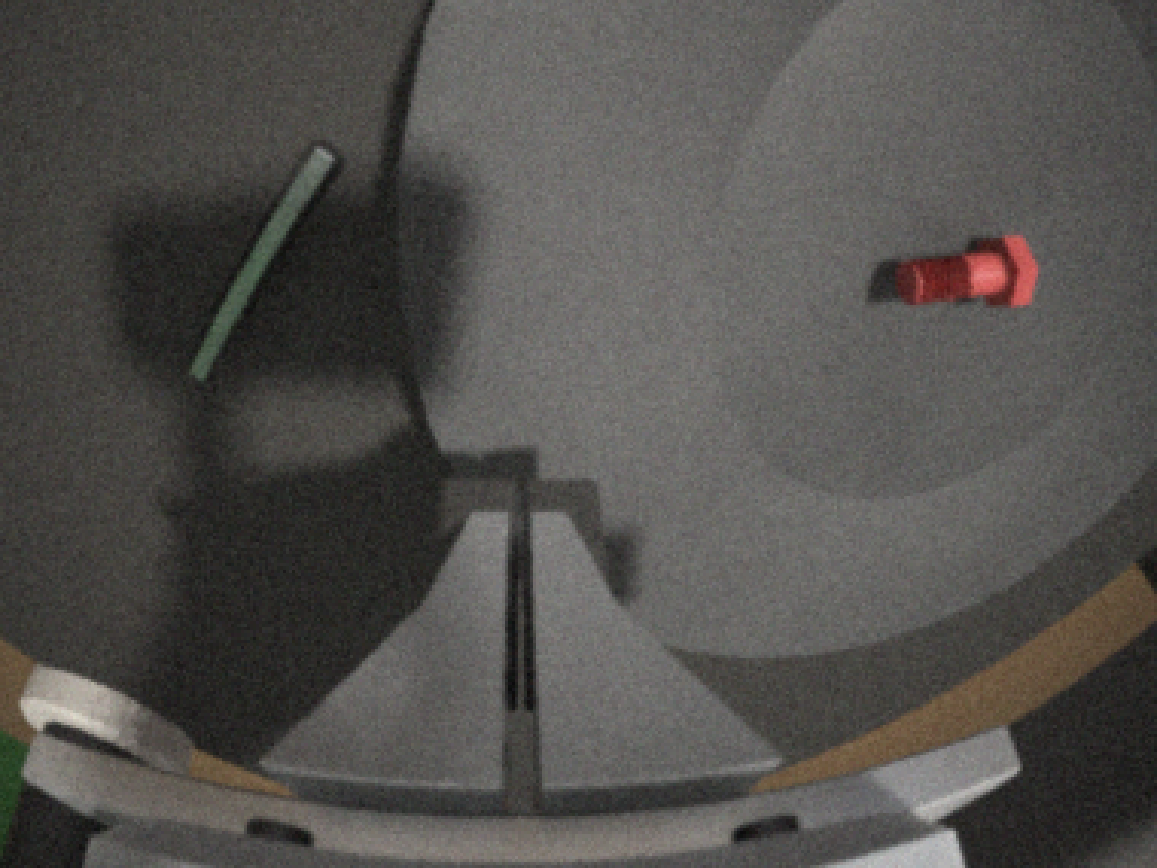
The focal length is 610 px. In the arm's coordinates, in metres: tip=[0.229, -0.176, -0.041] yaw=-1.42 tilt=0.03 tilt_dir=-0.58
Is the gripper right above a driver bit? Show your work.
Driver bit: at (266, 254)
Where the gripper would land: (516, 429)
Error right in the picture: about -0.039 m
Error up in the picture: about 0.026 m
Picture right, in the arm's axes = (cos(yaw), sin(yaw)) = (cos(-1.42), sin(-1.42)) = (0.150, -0.989)
Picture up, in the arm's axes = (-sin(yaw), cos(yaw)) = (0.989, 0.150)
Move = error right * picture right + error up * picture up = -0.039 * (0.150, -0.989) + 0.026 * (0.989, 0.150) = (0.020, 0.042) m
Target = tip + move = (0.229, -0.176) + (0.020, 0.042) = (0.249, -0.134) m
Distance to move = sqrt(0.020^2 + 0.042^2) = 0.047 m
Lined up (within 0.02 m)? 0.047 >= 0.02, so no
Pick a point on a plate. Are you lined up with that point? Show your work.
Plate: at (826, 114)
Where the gripper would land: (516, 429)
Error right in the picture: about 0.047 m
Error up in the picture: about 0.050 m
Picture right, in the arm's axes = (cos(yaw), sin(yaw)) = (cos(-1.42), sin(-1.42)) = (0.150, -0.989)
Picture up, in the arm's axes = (-sin(yaw), cos(yaw)) = (0.989, 0.150)
Move = error right * picture right + error up * picture up = 0.047 * (0.150, -0.989) + 0.050 * (0.989, 0.150) = (0.057, -0.039) m
Target = tip + move = (0.229, -0.176) + (0.057, -0.039) = (0.286, -0.215) m
Distance to move = sqrt(0.057^2 + (-0.039)^2) = 0.069 m
Lined up (within 0.02 m)? 0.069 >= 0.02, so no
